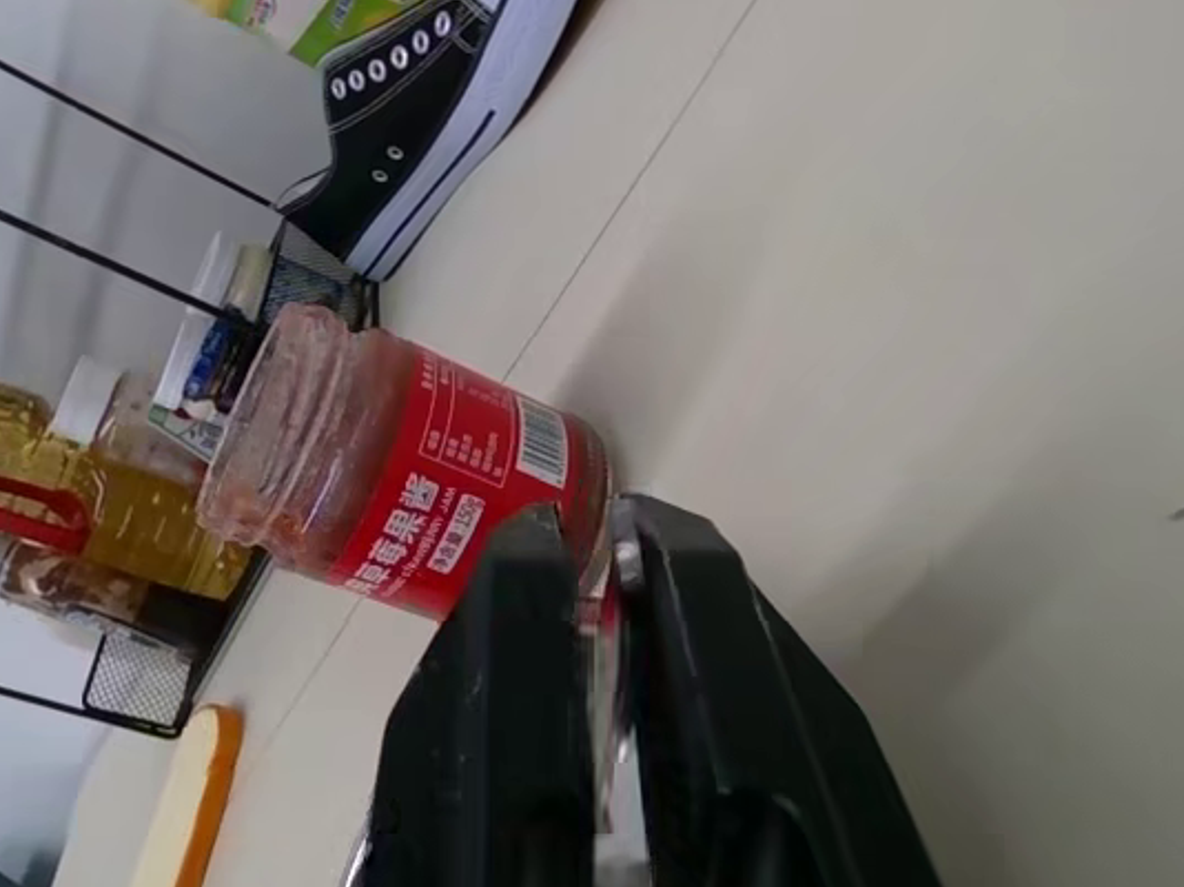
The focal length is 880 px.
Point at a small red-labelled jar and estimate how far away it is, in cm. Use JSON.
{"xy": [371, 464], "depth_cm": 17.7}
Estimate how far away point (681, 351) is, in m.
0.20
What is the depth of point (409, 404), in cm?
18.0
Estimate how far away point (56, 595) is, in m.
0.52
